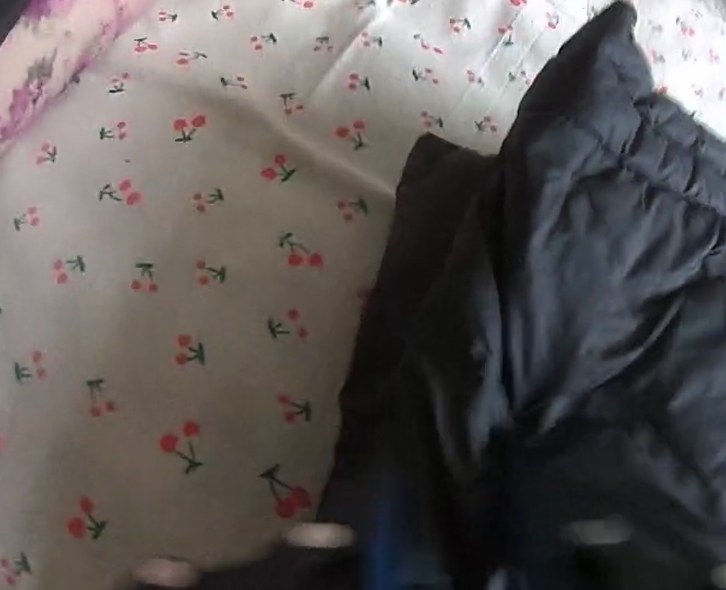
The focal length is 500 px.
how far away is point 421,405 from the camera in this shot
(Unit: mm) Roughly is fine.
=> 128
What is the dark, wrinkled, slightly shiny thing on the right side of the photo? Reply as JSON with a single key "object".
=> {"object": "dark garment"}
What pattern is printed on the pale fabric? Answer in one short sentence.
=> It has small red cherries with green stems and leaves.
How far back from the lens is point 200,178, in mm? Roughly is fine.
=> 185
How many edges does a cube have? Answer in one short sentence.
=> A cube has twelve edges.
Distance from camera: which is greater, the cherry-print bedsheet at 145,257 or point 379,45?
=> point 379,45
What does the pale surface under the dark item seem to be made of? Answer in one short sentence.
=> It seems to be made of soft woven fabric.
